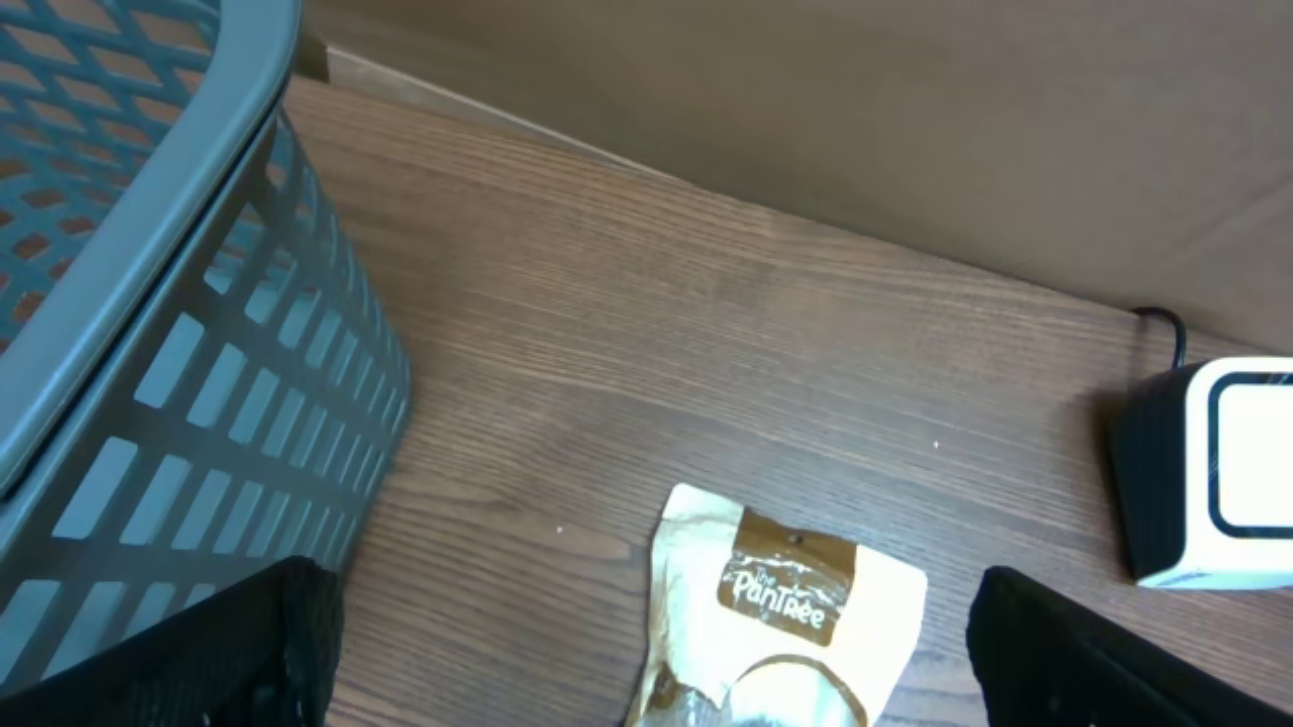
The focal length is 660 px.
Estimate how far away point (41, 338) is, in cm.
12.7
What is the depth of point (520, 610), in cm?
37.4
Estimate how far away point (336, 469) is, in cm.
31.0
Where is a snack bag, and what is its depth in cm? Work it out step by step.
Pixel: (788, 608)
Endpoints: (652, 604), (916, 643)
Span in the image = √((916 − 652)² + (643 − 604)²) = 267 px
Actual span ≈ 14.8 cm
Depth = focal length × actual span / span in the image = 660 × 14.8 / 267 = 36.6 cm
